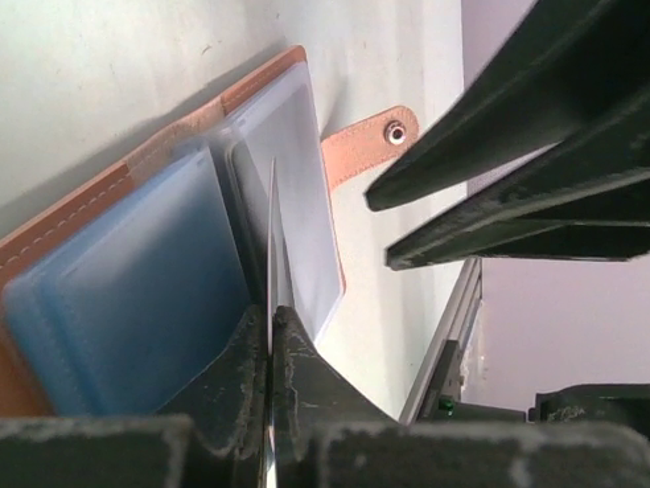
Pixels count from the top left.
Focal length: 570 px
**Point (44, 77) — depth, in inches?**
4

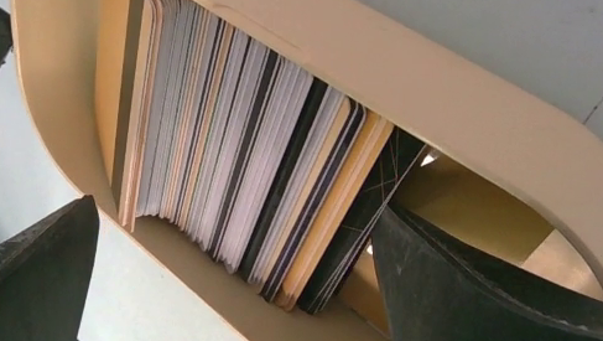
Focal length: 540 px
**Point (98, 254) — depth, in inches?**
12

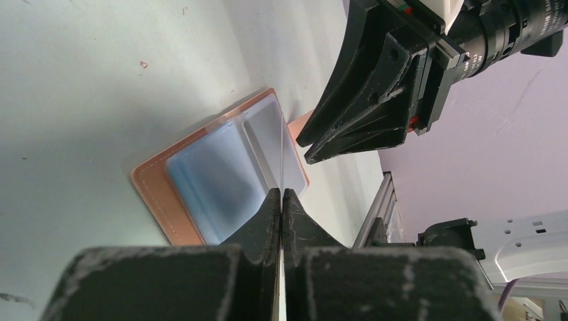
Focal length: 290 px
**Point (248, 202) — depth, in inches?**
8

